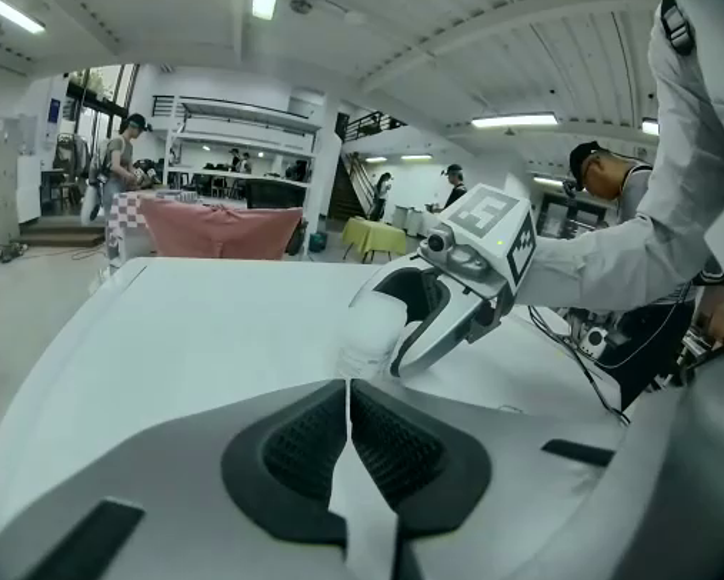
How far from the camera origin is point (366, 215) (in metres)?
5.494

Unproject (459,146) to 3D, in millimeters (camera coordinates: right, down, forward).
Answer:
(2303, -3279, 4222)

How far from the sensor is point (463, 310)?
0.587 ft

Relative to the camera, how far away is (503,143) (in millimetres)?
3714

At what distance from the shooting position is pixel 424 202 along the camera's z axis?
5145 millimetres

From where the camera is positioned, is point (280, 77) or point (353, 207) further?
point (353, 207)

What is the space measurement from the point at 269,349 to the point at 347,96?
13.933ft

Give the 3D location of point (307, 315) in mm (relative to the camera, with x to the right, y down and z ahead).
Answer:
(-79, 37, 309)

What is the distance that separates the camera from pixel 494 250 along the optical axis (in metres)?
0.168

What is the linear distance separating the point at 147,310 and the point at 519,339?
627mm

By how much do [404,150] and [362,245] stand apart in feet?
11.884

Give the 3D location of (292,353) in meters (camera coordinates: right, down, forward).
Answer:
(-0.078, 0.072, 0.233)

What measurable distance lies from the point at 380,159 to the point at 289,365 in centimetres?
625.3

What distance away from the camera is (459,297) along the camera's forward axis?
0.188 meters

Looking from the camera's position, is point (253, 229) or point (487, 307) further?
point (253, 229)

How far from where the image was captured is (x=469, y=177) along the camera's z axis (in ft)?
15.084

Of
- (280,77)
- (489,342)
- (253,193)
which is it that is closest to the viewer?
(489,342)

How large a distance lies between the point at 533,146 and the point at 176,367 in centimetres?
574.7

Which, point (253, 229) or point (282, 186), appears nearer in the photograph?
point (253, 229)

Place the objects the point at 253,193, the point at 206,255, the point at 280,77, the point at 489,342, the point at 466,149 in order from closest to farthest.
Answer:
the point at 489,342 < the point at 206,255 < the point at 253,193 < the point at 280,77 < the point at 466,149

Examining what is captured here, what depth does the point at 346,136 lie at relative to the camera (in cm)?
529.7

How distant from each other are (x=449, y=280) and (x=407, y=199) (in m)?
5.801

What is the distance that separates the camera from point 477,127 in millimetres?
3364
